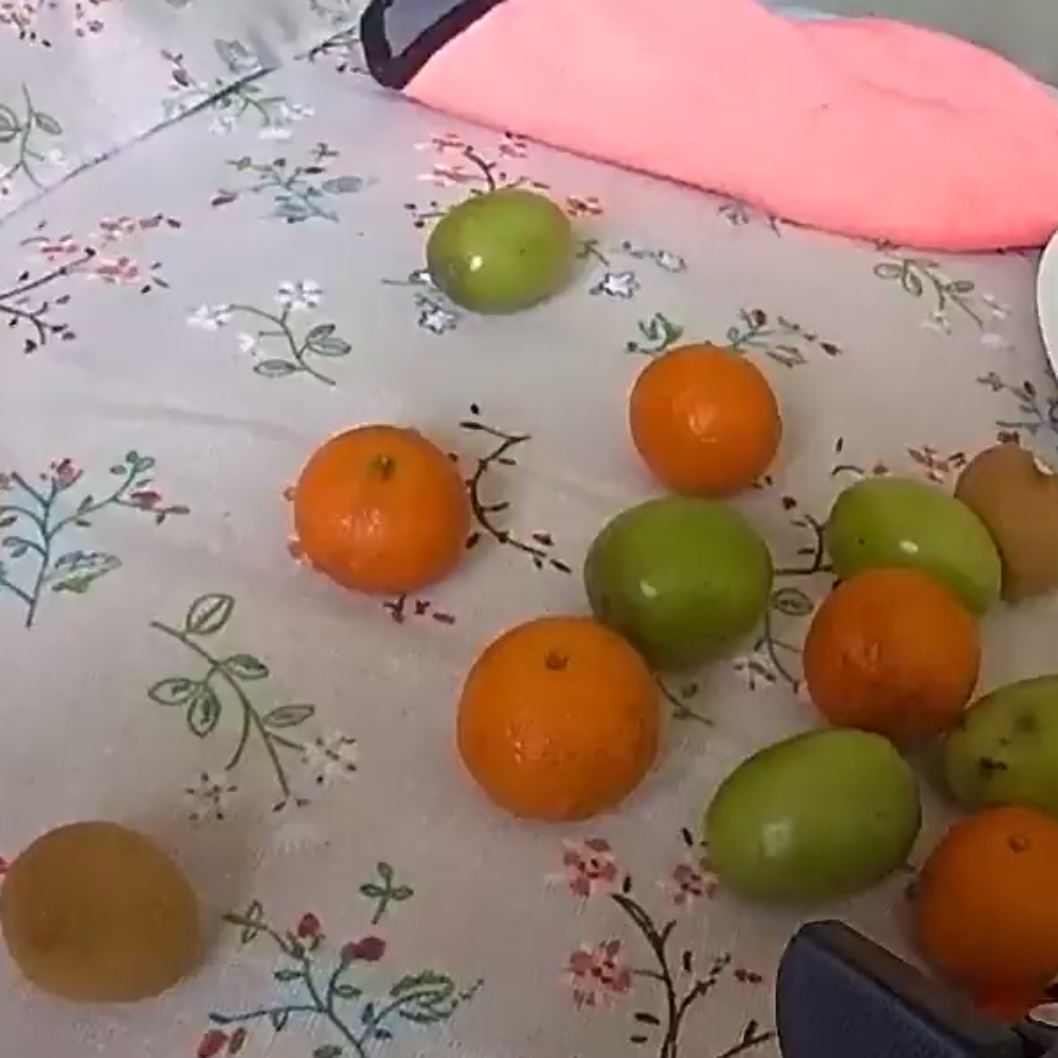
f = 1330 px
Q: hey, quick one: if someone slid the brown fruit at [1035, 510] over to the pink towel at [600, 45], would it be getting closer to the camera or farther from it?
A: farther
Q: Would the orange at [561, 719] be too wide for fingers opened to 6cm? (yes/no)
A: no
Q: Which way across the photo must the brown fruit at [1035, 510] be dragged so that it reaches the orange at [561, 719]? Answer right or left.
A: left
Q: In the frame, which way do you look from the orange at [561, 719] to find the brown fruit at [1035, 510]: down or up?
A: up
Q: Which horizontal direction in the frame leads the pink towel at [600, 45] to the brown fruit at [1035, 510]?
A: right
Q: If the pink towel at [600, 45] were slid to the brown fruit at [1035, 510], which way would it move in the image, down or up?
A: down
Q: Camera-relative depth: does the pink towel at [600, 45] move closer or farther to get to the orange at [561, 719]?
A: closer
